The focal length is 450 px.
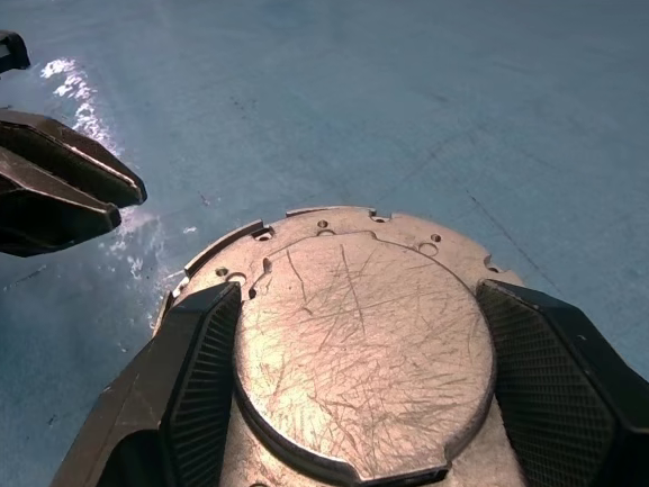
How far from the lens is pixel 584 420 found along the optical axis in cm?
6.7

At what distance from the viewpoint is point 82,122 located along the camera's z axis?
10.61 inches

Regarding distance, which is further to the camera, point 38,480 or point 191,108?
point 191,108

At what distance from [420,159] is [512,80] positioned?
10.8 centimetres

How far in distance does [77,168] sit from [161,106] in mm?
188

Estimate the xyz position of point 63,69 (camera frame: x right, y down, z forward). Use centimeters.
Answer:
(-19.8, -13.2, 32.5)

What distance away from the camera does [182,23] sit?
1.241 feet

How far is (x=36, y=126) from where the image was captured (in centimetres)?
10.9

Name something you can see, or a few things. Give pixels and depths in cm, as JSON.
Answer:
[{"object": "lid", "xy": [361, 352], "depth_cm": 9.2}]

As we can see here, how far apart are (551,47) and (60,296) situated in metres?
0.343

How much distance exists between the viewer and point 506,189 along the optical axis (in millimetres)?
211

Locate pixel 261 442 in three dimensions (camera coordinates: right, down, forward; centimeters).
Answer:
(-1.2, 3.8, 8.4)

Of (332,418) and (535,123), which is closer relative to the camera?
(332,418)

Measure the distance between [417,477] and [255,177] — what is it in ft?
0.564

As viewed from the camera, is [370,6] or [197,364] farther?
[370,6]

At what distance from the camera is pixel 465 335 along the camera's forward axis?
9.4 cm

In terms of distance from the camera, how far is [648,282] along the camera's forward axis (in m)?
0.169

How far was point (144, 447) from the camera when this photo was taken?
60 millimetres
